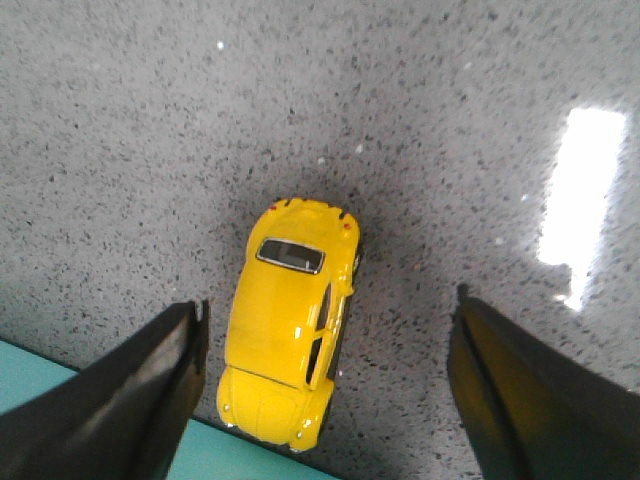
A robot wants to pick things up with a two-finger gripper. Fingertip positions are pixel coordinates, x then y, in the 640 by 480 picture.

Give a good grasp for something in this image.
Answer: [[221, 338], [374, 302]]

